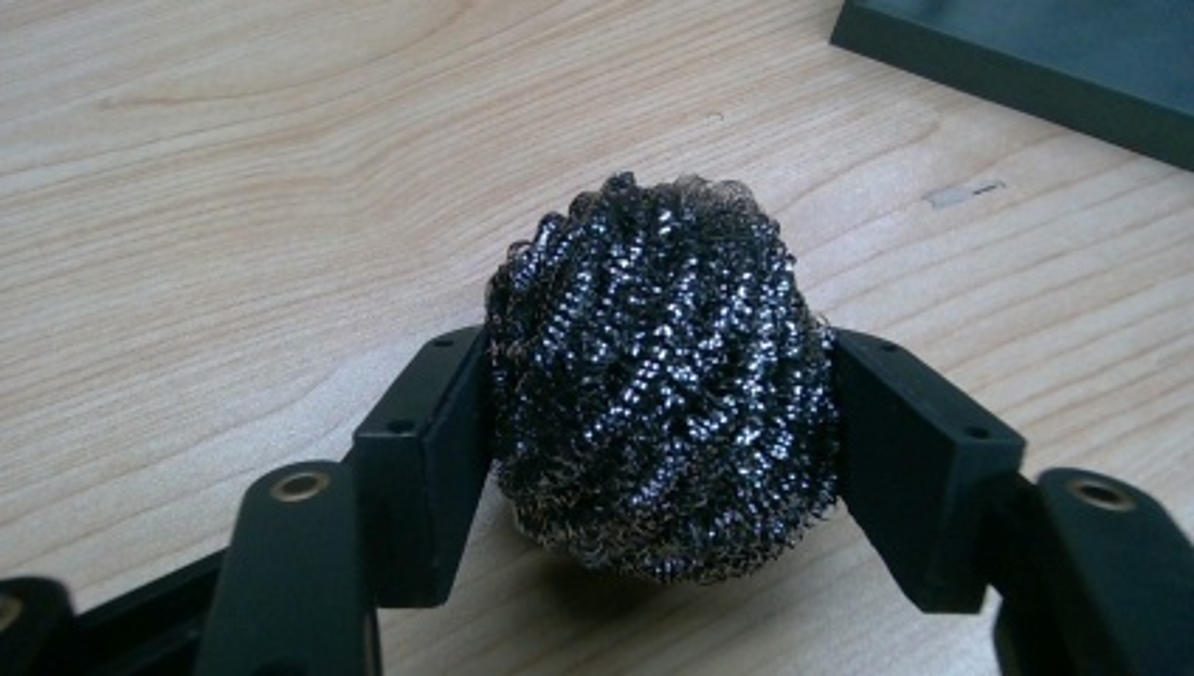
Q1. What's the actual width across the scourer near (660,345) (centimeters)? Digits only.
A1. 4.6

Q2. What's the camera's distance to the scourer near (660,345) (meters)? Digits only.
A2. 0.074

